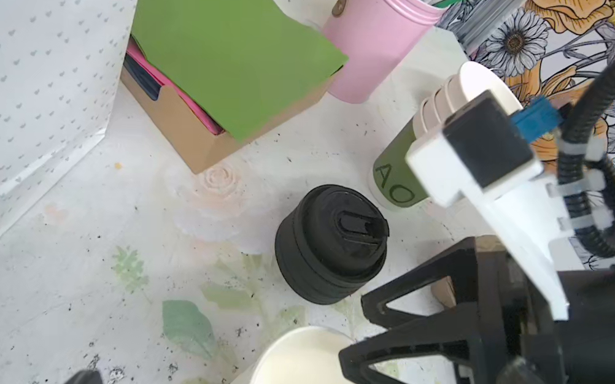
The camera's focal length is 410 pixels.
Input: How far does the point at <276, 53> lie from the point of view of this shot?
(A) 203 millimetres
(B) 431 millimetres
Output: (B) 431 millimetres
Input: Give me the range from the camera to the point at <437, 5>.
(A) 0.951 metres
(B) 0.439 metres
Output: (B) 0.439 metres
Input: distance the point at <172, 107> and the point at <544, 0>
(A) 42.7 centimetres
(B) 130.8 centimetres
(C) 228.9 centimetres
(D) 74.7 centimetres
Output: (D) 74.7 centimetres
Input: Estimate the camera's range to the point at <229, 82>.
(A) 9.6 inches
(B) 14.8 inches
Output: (B) 14.8 inches
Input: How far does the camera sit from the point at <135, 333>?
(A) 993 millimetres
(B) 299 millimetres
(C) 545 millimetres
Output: (B) 299 millimetres
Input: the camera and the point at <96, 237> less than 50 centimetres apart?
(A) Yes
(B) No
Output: (A) Yes
